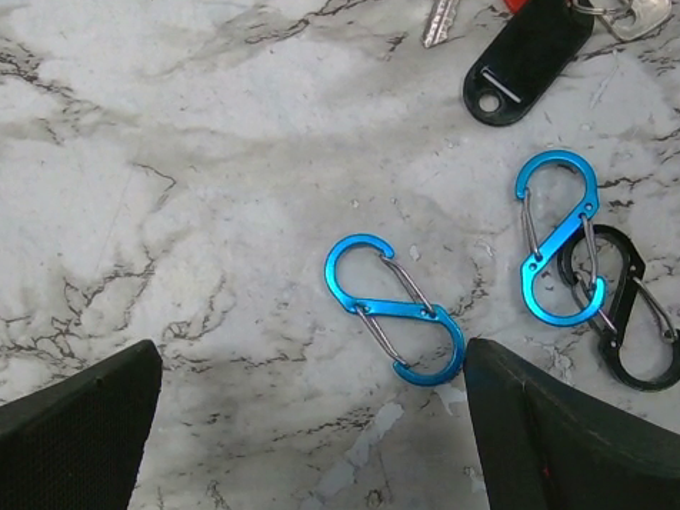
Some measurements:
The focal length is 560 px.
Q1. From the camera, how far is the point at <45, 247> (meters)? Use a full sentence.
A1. The range from the camera to the point at <45, 247> is 0.180 meters.

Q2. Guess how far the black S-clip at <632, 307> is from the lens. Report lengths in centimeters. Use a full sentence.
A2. The depth of the black S-clip at <632, 307> is 15.9 centimeters.

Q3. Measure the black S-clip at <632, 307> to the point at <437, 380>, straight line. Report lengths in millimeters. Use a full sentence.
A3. Measured in 3D, the distance from the black S-clip at <632, 307> to the point at <437, 380> is 59 millimeters.

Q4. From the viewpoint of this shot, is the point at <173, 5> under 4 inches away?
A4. Nope.

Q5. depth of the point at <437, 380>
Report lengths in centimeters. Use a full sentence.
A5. From the viewpoint of this photo, the point at <437, 380> is 16.3 centimeters away.

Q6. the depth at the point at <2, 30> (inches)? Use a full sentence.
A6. From where the picture was taken, the point at <2, 30> is about 7.5 inches away.

